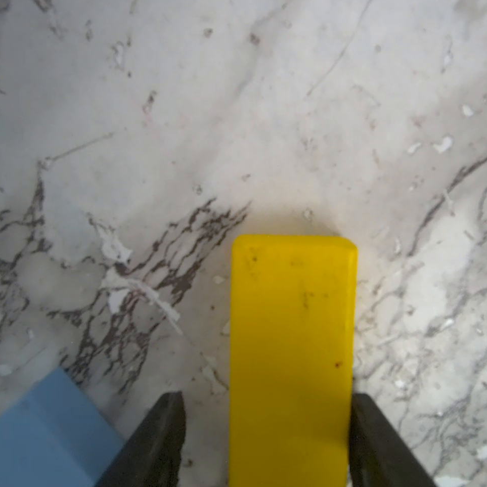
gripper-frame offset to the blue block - 0.059 m to the left, 0.004 m down, 0.012 m back
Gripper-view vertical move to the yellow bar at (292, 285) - Up
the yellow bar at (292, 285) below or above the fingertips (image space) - Above
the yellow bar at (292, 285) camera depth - 0.077 m
